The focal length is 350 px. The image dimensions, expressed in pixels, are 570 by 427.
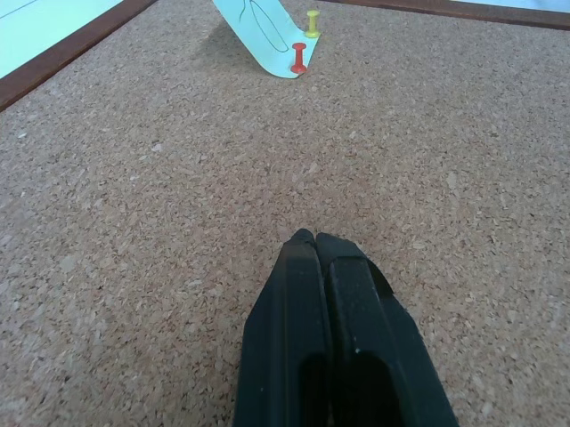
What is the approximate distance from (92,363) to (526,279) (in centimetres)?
12.3

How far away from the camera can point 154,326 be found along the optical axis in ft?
0.314

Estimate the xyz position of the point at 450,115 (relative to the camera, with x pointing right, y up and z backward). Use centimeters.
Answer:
(7.1, 4.2, -15.2)

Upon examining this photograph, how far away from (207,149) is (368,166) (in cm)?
6.3

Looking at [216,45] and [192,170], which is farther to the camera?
[216,45]

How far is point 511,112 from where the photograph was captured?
153 mm

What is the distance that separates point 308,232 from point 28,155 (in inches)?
4.54

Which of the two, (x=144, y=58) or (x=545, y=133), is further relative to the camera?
(x=144, y=58)

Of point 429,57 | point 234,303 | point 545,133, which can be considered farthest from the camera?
point 429,57

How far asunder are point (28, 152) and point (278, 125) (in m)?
0.101

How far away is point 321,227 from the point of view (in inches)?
4.56

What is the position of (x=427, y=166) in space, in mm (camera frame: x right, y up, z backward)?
(53, 17, -133)

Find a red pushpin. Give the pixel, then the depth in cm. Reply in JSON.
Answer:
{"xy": [297, 59], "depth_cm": 17.3}

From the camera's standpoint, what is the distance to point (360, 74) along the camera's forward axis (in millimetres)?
173

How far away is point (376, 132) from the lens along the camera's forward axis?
5.70 inches

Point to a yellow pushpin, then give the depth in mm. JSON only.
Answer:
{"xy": [313, 21], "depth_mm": 192}

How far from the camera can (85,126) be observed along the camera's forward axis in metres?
0.150

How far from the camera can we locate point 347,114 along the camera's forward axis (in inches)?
6.02

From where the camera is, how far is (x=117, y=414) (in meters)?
0.083
